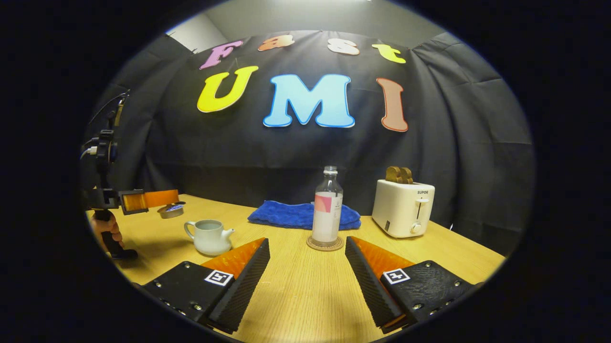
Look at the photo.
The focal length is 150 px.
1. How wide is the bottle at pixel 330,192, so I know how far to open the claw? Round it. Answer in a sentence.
The true width of the bottle at pixel 330,192 is 6 cm.
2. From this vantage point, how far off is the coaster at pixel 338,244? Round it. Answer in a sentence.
Relative to the camera, the coaster at pixel 338,244 sits at a depth of 32 cm.
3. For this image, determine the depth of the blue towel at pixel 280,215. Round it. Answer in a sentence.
The camera is separated from the blue towel at pixel 280,215 by 46 cm.
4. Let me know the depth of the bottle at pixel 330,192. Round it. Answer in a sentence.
Measured from the camera, the bottle at pixel 330,192 is 30 cm away.
